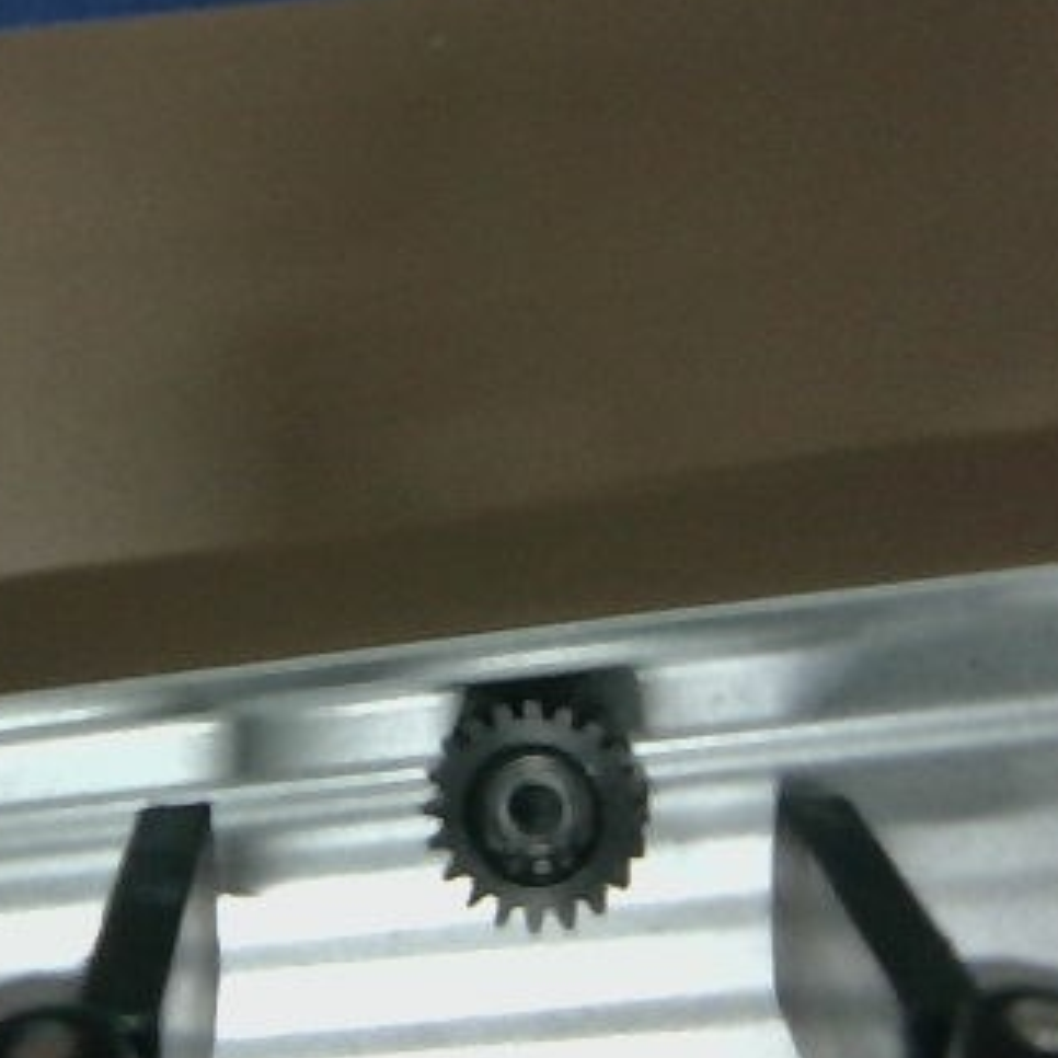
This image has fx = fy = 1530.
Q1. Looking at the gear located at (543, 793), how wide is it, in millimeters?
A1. 20 mm

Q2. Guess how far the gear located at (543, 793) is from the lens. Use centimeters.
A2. 14.7 cm

